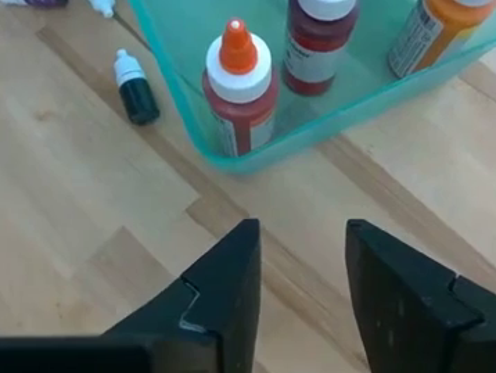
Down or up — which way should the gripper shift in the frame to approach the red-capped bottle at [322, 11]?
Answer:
Up.
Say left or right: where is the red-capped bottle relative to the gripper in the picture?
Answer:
Right.
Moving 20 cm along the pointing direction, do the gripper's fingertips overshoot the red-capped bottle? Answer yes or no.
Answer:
Yes.
